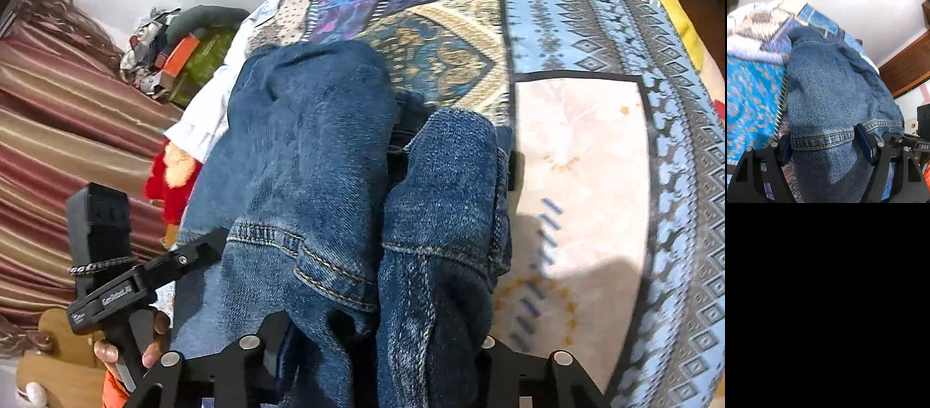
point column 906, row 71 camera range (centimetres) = 139
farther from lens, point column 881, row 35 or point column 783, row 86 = point column 881, row 35
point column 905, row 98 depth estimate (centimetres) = 103
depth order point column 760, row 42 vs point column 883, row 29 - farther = point column 883, row 29
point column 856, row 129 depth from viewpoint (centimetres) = 10
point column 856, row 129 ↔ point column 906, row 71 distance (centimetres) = 212
